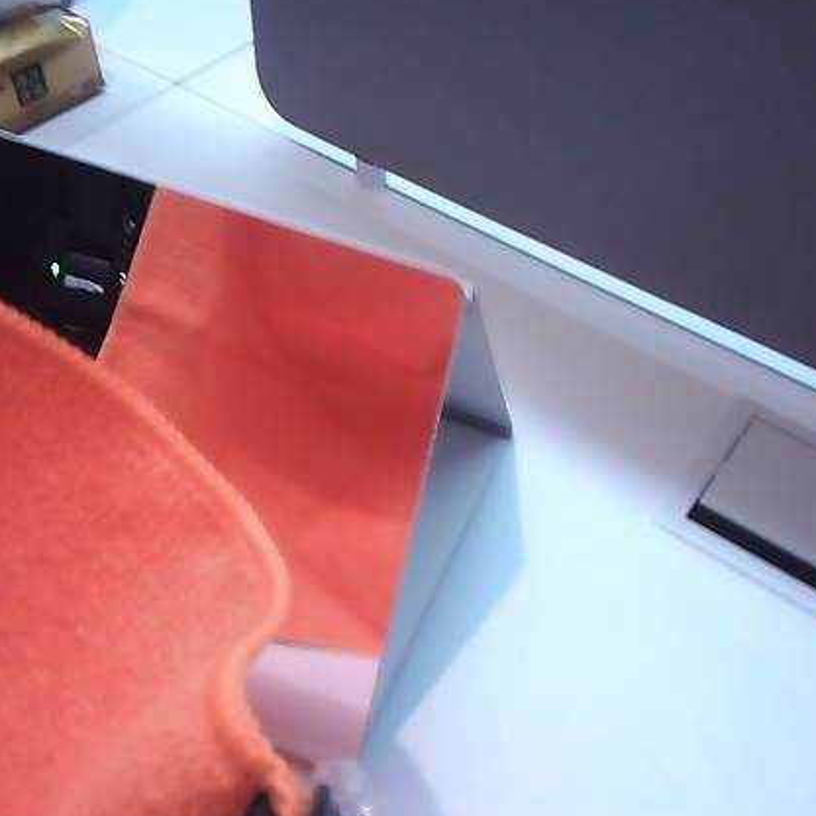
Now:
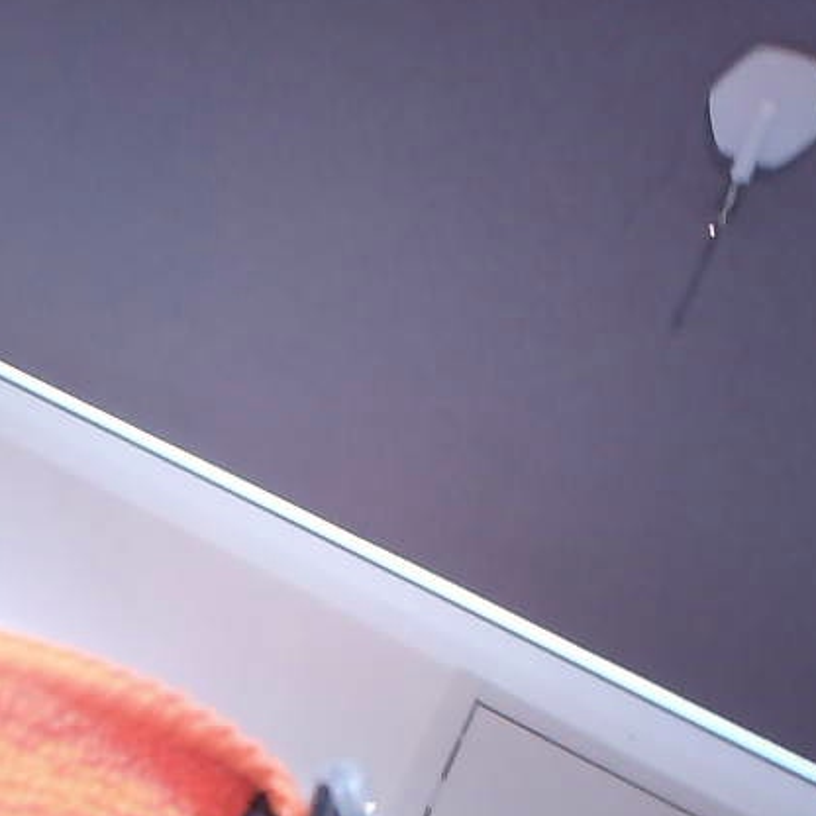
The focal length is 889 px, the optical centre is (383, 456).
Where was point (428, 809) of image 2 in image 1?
[713, 475]
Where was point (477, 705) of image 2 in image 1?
[753, 418]
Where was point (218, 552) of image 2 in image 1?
[560, 311]
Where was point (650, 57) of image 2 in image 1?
out of view
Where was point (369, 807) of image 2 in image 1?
[670, 467]
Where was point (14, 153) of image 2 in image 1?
[437, 23]
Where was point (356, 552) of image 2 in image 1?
[662, 315]
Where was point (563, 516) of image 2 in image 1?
out of view
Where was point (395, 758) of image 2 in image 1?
[689, 443]
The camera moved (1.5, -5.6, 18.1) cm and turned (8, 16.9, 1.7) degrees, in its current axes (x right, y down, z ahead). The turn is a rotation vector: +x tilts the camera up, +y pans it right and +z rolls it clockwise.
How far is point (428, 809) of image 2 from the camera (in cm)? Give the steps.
Match in image 1: (713, 475)
Lens distortion: small
Corrected for the turn = (713, 475) rotated by (-8, -16.9, -1.7) degrees = (441, 591)
Parallax in y = 591 - 809 = -218 px
Pixels from centre = 591 - 456 = 135 px
Depth = (focal length × move down - pixels from centre × move ahead) / parallax = (889 × (-5.6) - 135 × 18.1) / (-218) = (-4978.4 - 2443.5) / (-218) = -7421.9 / (-218) = 34.0 cm
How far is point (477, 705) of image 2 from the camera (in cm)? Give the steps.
Match in image 1: (753, 418)
Lens distortion: small
Corrected for the turn = (753, 418) rotated by (-8, -16.9, -1.7) degrees = (473, 535)
Parallax in y = 535 - 705 = -170 px
Pixels from centre = 535 - 456 = 79 px
Depth = (focal length × move down - pixels from centre × move ahead) / parallax = (889 × (-5.6) - 79 × 18.1) / (-170) = (-4978.4 - 1429.9) / (-170) = -6408.3 / (-170) = 37.7 cm
